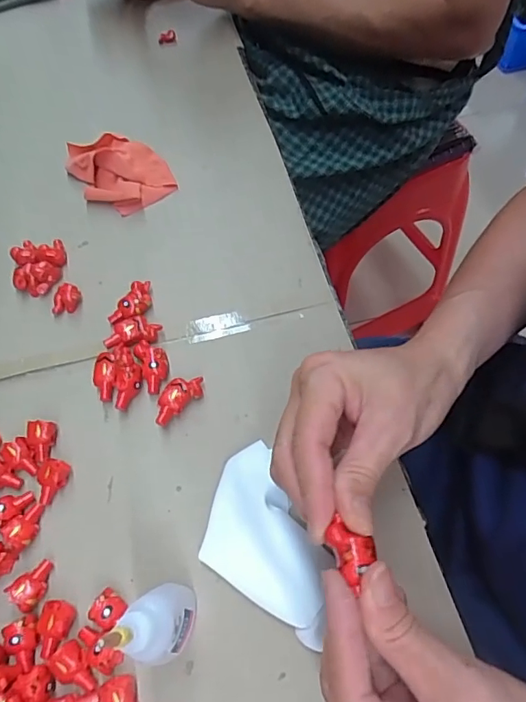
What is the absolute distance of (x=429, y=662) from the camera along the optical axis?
0.181 metres

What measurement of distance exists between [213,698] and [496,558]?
23.1 cm

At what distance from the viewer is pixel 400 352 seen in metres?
0.253

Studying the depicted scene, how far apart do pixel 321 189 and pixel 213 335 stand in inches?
13.53

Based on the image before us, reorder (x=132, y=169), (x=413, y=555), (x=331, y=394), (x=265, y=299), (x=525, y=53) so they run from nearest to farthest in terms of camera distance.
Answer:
(x=331, y=394) < (x=413, y=555) < (x=265, y=299) < (x=132, y=169) < (x=525, y=53)

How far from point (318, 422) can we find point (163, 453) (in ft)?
0.412

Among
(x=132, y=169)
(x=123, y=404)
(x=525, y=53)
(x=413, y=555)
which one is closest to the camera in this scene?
(x=413, y=555)

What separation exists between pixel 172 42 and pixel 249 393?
39.2 centimetres

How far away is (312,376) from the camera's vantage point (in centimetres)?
23.4

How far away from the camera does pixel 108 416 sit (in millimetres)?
319

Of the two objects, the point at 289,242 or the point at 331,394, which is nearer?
the point at 331,394

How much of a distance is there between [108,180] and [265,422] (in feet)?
0.800

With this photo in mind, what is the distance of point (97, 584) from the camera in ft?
0.905

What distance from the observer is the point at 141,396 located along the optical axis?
0.323 metres

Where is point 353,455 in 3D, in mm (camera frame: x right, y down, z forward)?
(41, 47, 224)

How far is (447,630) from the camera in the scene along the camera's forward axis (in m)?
0.256

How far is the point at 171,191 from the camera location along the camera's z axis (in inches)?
15.63

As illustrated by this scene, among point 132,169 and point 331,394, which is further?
point 132,169

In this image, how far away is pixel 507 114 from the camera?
158.0 centimetres

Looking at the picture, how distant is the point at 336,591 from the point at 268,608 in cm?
8.1

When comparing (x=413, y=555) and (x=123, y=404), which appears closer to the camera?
(x=413, y=555)

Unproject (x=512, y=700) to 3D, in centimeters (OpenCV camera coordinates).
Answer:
(8.7, 12.2, 17.3)

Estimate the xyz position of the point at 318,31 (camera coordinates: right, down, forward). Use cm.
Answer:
(5.5, -32.0, 49.5)
